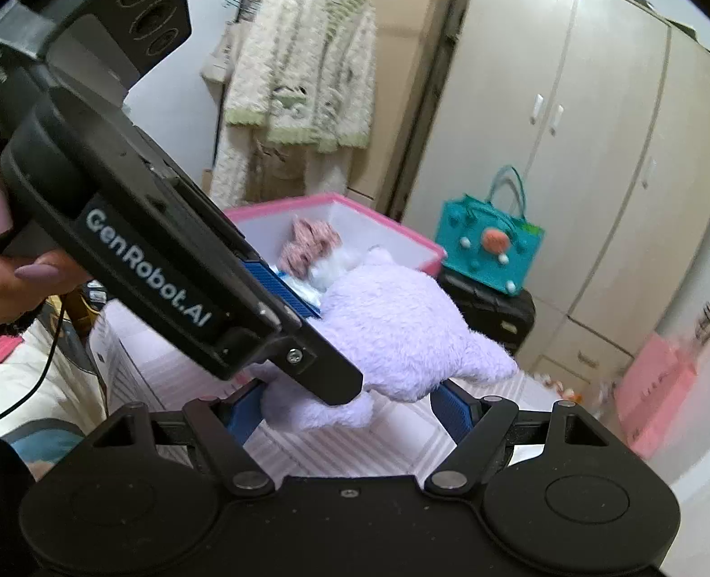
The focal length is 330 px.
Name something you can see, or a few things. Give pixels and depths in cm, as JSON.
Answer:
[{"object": "wardrobe", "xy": [580, 152], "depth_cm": 81.6}, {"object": "cream knit garment", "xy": [300, 71], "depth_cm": 87.2}]

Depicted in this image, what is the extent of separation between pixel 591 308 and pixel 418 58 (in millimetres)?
1106

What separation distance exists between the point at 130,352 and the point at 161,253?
0.316 meters

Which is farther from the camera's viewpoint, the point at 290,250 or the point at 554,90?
the point at 554,90

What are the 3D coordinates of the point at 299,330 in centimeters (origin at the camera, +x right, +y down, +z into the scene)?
(-1.7, 1.3, 10.4)

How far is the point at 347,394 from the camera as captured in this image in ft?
0.405

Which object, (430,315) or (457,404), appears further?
(430,315)

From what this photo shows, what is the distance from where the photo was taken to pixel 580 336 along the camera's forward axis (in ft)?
3.315

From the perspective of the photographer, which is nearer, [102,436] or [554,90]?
[102,436]

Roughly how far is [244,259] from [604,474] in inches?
6.28

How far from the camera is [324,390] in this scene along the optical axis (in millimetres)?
117

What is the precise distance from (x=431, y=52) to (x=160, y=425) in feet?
4.772

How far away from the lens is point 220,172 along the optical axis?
98.2cm

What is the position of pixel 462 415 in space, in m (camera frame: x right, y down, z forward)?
(0.036, 0.042, 0.103)

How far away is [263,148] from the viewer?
1465 millimetres

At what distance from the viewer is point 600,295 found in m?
0.931

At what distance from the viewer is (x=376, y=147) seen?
126.3 cm

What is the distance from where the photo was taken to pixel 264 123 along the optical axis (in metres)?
0.889
